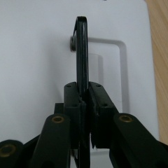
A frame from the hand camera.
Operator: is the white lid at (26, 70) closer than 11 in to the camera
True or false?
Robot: true
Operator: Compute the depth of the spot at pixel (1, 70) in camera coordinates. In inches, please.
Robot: around 5 in
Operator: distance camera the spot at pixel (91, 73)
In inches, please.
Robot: around 6 in
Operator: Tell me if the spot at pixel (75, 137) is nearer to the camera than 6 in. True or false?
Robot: true
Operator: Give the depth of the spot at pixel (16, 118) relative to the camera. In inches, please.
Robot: around 5 in
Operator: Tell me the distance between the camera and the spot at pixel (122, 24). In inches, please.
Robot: around 7 in
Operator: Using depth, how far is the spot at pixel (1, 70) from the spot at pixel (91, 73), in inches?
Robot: around 3 in
